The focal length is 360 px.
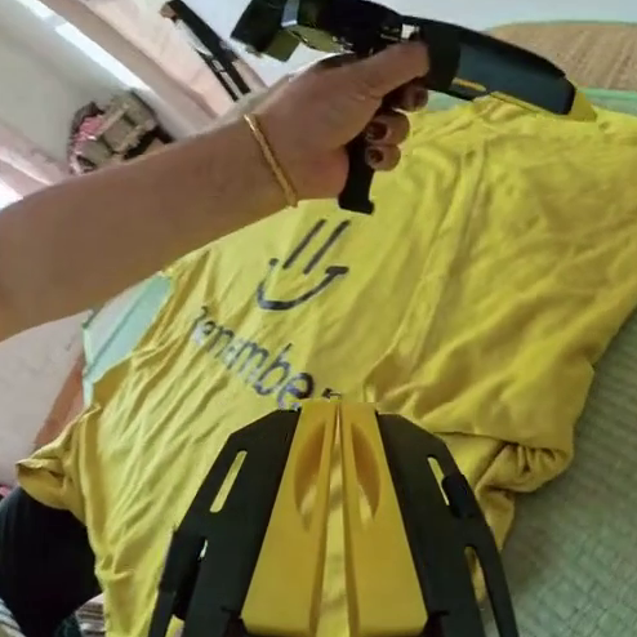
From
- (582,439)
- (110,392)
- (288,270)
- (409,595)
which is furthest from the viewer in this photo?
(110,392)

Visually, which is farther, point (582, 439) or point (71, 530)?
point (71, 530)

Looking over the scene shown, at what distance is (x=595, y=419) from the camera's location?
14.9 cm

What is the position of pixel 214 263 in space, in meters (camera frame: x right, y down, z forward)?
(-0.166, -0.092, 0.577)

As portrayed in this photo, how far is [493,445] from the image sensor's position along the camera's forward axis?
0.543 ft

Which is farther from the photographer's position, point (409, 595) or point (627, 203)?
point (627, 203)

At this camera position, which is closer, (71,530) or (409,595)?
(409,595)

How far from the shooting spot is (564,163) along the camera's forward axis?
26.1 centimetres

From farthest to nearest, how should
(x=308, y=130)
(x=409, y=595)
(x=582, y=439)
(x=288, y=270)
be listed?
(x=288, y=270)
(x=308, y=130)
(x=582, y=439)
(x=409, y=595)

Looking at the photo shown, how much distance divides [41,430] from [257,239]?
12.605 ft

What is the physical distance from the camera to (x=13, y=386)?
274.2cm

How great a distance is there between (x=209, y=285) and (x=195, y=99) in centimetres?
202.6

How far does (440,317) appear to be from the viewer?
0.247m

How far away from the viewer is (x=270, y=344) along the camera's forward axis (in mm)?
344

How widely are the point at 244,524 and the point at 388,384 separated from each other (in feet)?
0.598

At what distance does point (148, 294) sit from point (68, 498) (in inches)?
18.02

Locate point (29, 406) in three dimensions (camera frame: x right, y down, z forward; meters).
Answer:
(-2.879, 0.675, 2.856)

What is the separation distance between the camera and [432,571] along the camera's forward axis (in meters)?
0.056

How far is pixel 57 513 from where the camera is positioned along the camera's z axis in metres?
0.430

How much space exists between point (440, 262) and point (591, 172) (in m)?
0.153

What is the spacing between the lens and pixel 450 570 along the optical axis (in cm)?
5.6

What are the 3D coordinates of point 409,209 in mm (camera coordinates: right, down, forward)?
(86, -109, 345)

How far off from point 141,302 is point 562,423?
81.2cm
